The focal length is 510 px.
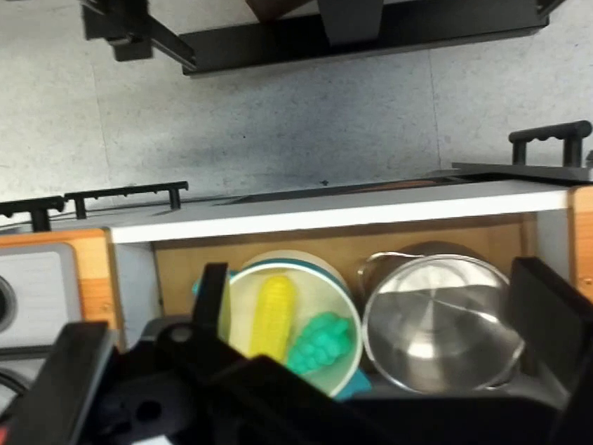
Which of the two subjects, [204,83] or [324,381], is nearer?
[324,381]

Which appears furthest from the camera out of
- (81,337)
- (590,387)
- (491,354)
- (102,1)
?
(491,354)

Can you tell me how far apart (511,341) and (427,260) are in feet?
0.310

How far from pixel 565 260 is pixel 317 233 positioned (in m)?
0.191

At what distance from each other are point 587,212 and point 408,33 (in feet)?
1.958

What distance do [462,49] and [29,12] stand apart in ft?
2.577

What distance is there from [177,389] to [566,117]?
0.922 metres

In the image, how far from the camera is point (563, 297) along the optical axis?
4.91 inches

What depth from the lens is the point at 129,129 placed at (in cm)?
95.5

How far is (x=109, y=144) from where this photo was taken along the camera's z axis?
963 millimetres

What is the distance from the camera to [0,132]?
3.236ft

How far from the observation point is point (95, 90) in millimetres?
953

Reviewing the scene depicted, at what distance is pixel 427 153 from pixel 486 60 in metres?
0.179

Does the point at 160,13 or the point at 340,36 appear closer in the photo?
the point at 340,36

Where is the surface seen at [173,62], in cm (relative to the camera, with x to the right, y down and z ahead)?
(-22.3, -29.0, 92.9)

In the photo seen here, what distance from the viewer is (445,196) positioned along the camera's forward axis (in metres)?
0.383

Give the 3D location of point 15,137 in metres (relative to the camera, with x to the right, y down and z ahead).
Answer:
(-0.542, -0.165, 0.983)

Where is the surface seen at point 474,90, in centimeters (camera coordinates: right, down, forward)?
(30.1, -22.4, 87.7)

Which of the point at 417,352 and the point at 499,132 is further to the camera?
the point at 499,132

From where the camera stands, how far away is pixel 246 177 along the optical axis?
941 millimetres

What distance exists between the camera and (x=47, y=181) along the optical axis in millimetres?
986

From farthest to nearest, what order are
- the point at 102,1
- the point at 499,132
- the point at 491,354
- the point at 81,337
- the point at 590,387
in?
the point at 499,132 > the point at 491,354 > the point at 102,1 > the point at 81,337 > the point at 590,387

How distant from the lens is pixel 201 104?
0.934 metres
